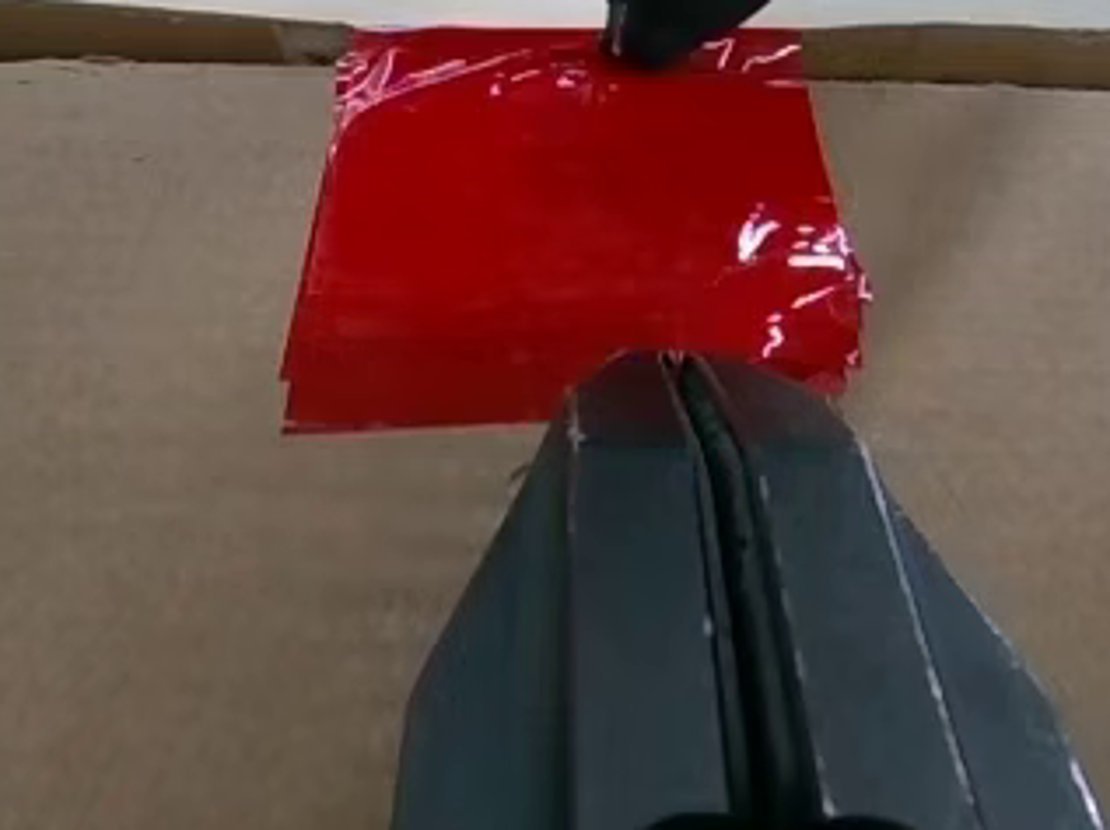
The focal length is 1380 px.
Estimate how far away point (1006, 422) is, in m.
0.111
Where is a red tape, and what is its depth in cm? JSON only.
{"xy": [533, 211], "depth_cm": 11.6}
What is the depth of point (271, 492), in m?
0.103
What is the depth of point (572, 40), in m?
0.133
